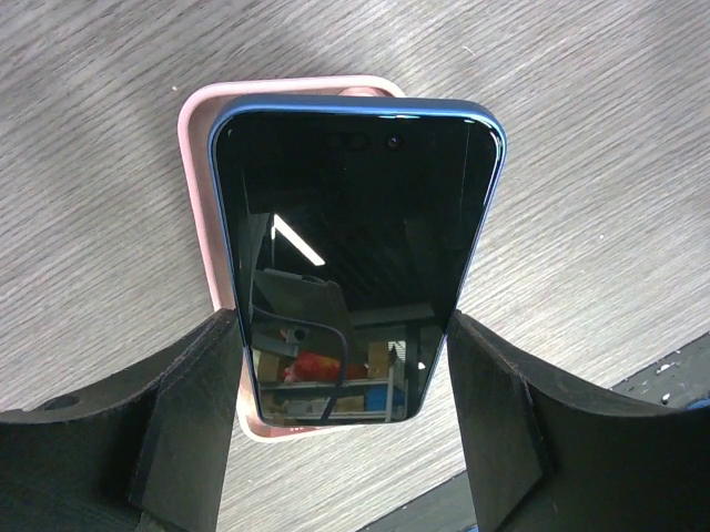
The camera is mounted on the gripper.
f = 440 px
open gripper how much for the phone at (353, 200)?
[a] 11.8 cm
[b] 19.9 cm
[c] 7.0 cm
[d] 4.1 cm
c
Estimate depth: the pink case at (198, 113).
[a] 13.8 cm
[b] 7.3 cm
a
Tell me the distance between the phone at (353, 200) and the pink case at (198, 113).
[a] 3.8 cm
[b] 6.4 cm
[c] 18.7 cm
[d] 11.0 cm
b
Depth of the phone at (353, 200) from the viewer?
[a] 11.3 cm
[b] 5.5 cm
a
